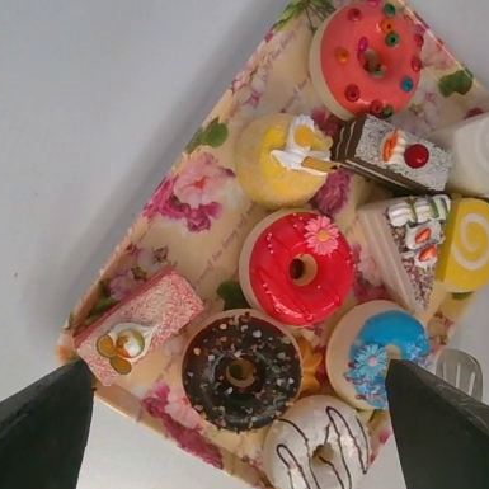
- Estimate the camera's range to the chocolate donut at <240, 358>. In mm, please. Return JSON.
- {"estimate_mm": 299}
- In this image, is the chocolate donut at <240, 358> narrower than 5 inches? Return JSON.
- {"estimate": true}
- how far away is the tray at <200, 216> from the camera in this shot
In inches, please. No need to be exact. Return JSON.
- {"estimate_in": 12}
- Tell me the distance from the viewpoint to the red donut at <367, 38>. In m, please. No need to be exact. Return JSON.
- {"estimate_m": 0.31}
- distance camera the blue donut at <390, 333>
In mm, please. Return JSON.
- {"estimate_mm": 328}
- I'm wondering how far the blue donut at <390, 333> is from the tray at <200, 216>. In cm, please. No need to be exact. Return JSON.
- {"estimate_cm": 13}
